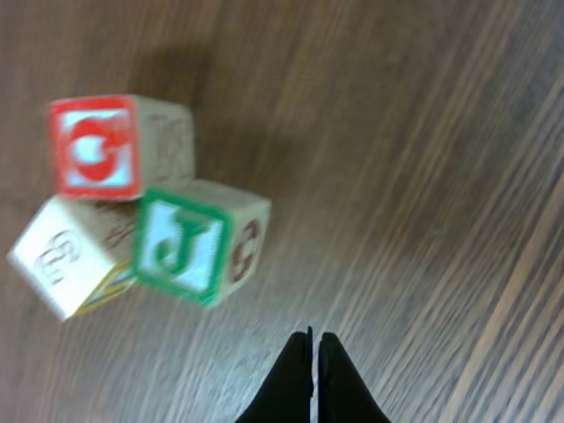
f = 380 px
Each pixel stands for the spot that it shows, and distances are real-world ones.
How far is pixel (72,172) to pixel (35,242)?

2.8 cm

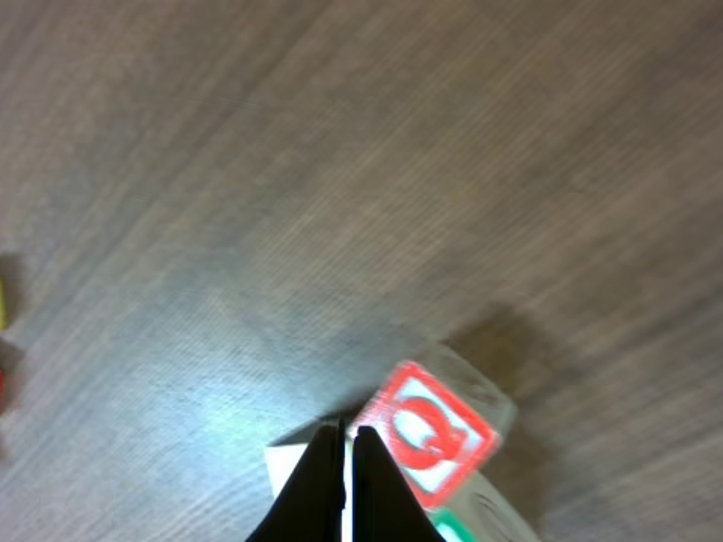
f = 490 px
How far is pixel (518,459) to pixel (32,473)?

24.5 cm

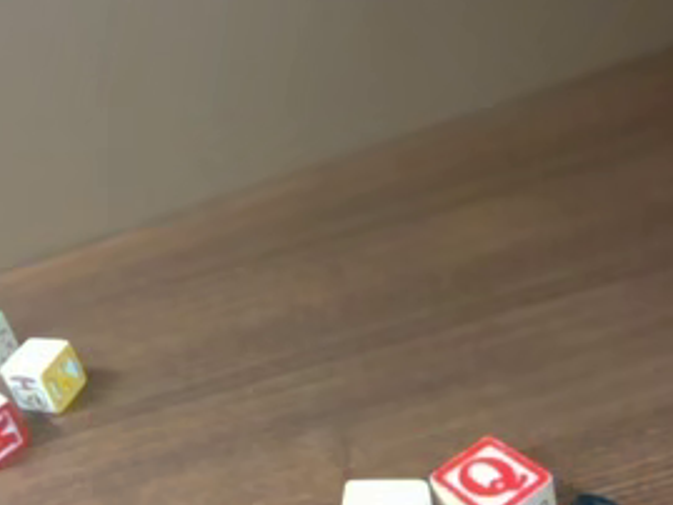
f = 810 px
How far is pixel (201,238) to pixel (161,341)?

12.3 cm

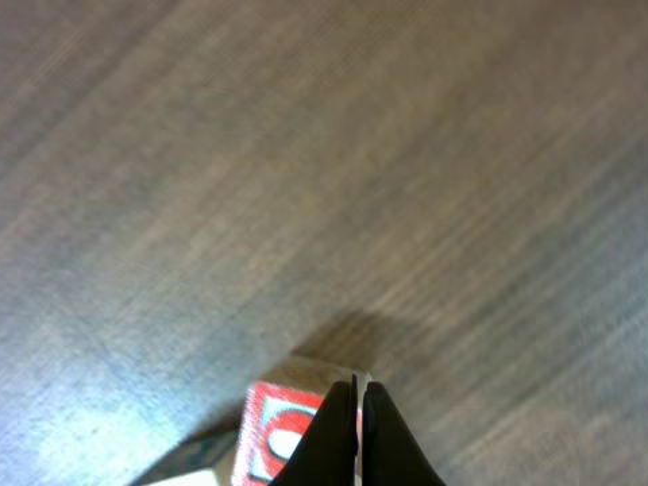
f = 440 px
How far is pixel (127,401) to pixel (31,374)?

3.8 cm

